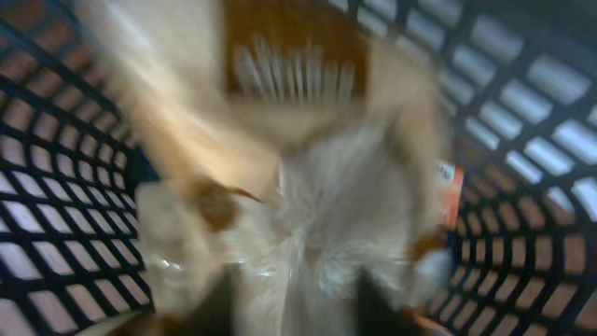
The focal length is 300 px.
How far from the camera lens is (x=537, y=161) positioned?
192mm

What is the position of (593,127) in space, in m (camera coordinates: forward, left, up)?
(0.153, -0.152, 0.020)

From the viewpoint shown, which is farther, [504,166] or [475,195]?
[475,195]

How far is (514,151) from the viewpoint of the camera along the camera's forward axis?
200mm

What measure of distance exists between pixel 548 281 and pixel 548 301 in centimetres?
1.5

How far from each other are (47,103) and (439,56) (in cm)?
30.3

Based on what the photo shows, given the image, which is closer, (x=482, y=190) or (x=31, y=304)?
(x=31, y=304)

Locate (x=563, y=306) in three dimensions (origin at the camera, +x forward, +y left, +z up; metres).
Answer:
(0.179, -0.159, -0.083)

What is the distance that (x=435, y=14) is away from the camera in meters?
0.173

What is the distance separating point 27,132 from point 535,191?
0.384 m

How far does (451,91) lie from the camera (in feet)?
0.669

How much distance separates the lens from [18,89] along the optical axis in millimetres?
227

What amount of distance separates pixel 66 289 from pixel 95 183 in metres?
0.138

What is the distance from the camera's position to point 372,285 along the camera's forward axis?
0.252 ft

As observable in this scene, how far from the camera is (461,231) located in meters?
0.305

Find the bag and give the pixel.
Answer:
(298, 188)

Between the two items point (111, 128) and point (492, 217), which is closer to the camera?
point (492, 217)

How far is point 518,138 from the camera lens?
7.49 inches
